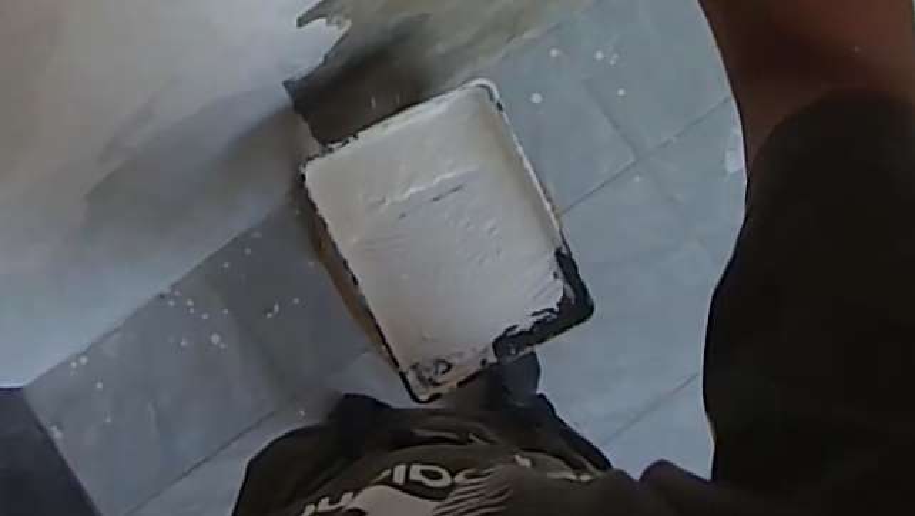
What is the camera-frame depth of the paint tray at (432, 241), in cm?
111.4
